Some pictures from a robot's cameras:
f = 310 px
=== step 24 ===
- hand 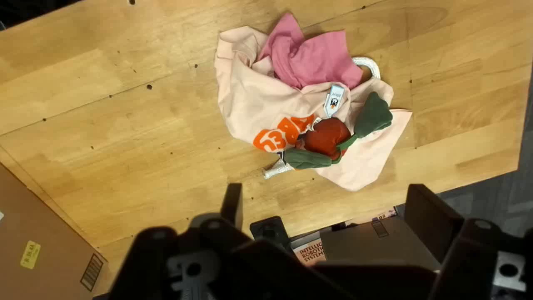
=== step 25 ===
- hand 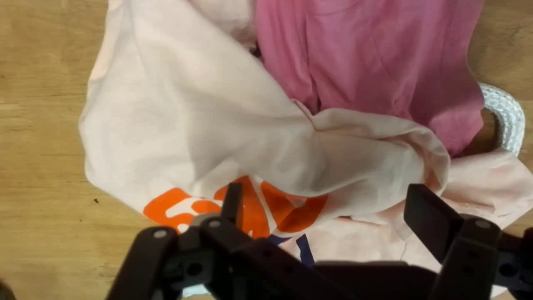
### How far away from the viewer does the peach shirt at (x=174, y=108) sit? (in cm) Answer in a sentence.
The camera is 16 centimeters from the peach shirt at (x=174, y=108).

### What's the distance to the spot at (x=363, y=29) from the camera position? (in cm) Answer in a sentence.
The spot at (x=363, y=29) sits about 18 centimeters away.

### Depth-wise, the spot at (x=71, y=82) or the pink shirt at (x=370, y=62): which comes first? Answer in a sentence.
The closer one is the pink shirt at (x=370, y=62).

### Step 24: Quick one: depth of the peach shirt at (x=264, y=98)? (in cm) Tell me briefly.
Somewhere near 49 centimeters.

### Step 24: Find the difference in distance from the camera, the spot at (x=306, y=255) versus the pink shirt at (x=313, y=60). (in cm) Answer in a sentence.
The gap is 76 centimeters.

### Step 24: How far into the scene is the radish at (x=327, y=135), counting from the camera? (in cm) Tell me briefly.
51 centimeters or so.

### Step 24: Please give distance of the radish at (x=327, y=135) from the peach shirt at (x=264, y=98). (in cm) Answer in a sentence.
That's roughly 12 centimeters.

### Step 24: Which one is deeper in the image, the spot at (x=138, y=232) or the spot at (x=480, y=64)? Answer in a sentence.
My answer is the spot at (x=138, y=232).

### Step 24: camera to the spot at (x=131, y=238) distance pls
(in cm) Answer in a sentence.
It's 70 centimeters away.

